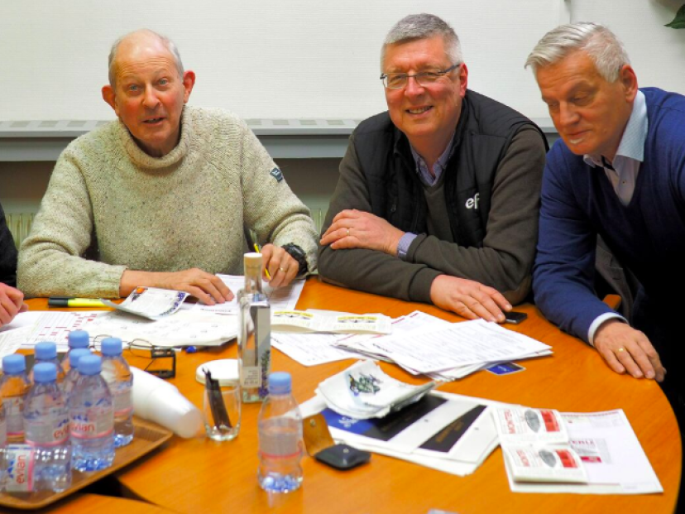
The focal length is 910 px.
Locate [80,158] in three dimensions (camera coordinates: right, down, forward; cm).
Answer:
(-75, -28, 257)

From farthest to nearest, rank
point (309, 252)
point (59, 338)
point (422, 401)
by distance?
1. point (309, 252)
2. point (59, 338)
3. point (422, 401)

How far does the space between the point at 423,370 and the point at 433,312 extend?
457mm

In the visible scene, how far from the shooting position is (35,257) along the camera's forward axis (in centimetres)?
239

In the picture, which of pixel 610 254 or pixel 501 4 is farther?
pixel 501 4

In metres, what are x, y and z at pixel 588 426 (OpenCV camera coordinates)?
(0.41, 0.29, 1.54)

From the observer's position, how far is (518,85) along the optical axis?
11.5 ft

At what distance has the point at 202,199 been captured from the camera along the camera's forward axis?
2.65 meters

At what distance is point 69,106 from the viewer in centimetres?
333

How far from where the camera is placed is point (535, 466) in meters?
1.37

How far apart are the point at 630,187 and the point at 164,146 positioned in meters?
1.29

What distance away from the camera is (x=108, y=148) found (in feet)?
8.51

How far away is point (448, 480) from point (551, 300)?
2.83 ft

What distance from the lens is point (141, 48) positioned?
2.48 meters

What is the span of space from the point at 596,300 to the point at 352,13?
175 cm

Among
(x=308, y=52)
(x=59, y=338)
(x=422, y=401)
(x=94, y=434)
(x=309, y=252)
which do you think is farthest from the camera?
(x=308, y=52)

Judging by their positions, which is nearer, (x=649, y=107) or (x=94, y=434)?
(x=94, y=434)

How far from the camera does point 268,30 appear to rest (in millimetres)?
3361

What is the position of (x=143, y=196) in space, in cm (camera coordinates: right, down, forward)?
(-57, -17, 259)

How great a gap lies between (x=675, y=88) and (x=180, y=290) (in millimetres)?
2268

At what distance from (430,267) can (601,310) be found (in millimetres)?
496

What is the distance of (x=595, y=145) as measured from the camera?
205 centimetres

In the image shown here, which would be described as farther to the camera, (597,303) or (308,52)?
(308,52)
